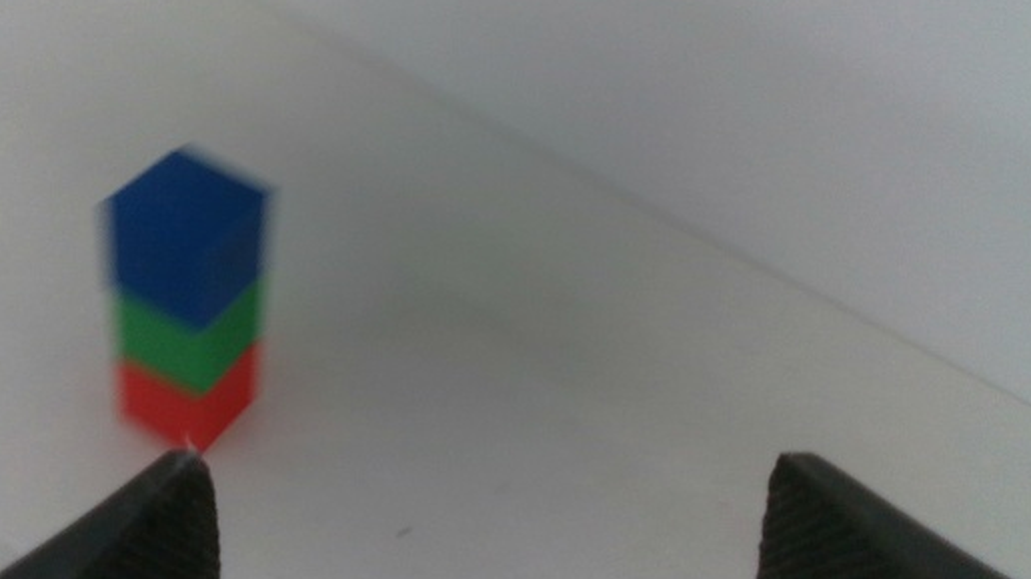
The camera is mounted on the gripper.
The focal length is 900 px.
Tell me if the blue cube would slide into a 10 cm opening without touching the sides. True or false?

True.

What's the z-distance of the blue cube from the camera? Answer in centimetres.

Approximately 37.8 cm.

